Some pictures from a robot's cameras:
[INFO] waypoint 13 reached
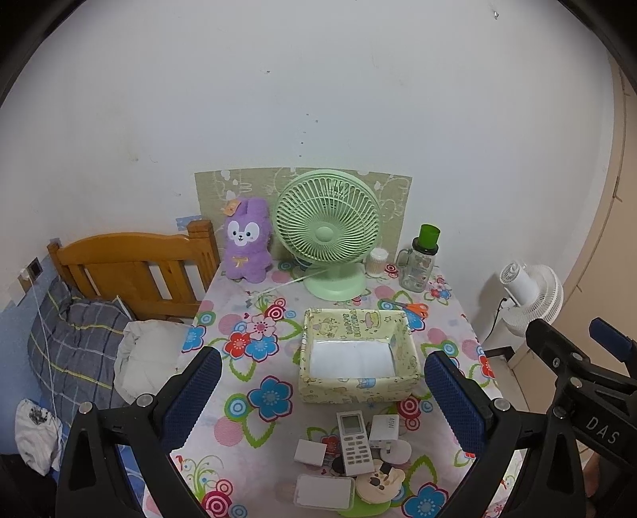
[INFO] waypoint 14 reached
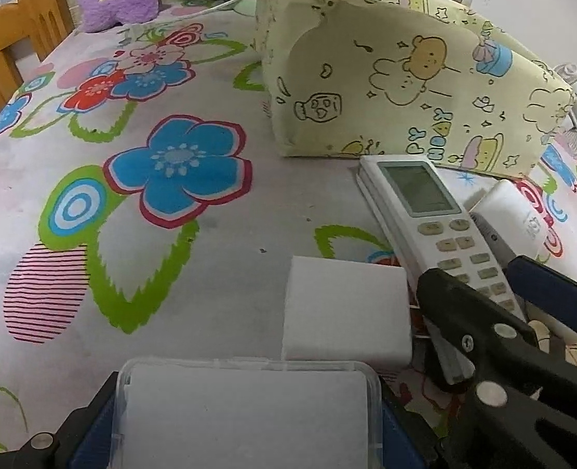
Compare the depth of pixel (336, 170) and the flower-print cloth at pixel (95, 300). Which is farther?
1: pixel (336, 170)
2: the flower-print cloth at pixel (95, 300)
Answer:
1
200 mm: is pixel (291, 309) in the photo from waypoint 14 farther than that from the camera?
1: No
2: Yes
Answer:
1
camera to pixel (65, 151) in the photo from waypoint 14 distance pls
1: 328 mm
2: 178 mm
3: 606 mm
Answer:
2
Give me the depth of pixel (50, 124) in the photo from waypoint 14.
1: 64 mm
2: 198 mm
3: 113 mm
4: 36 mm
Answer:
2
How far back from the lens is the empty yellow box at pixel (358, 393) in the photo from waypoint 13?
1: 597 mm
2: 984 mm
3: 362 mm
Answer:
3
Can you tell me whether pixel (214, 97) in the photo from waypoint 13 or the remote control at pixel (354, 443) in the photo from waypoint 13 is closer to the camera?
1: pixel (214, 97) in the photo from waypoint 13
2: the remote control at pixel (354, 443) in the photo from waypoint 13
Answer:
2
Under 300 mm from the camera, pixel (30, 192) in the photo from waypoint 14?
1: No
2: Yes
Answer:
2
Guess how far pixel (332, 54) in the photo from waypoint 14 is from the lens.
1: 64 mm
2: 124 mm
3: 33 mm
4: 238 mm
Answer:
2
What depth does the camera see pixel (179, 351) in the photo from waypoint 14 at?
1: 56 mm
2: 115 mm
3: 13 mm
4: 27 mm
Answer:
2
